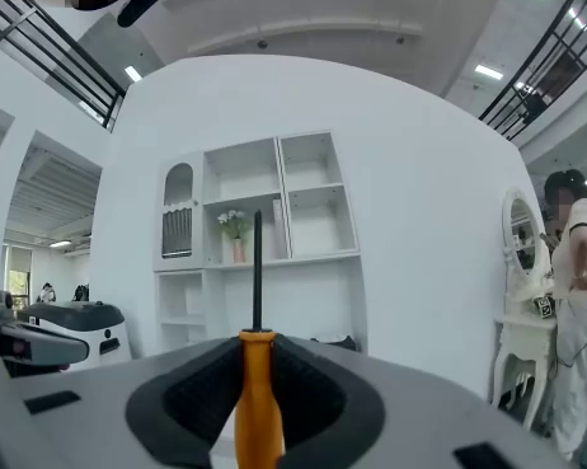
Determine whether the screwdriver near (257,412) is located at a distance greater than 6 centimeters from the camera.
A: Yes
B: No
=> A
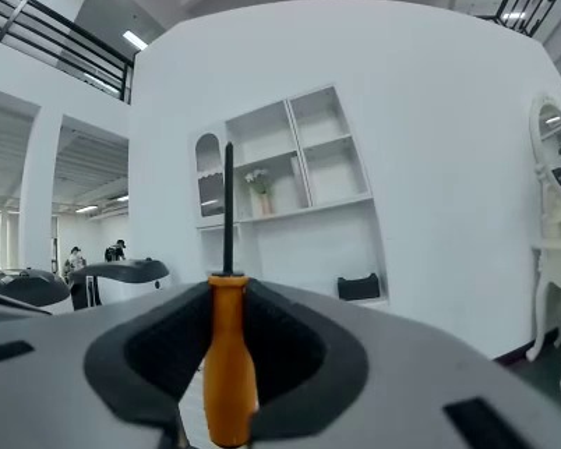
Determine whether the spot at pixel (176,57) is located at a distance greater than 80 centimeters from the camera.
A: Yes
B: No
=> A
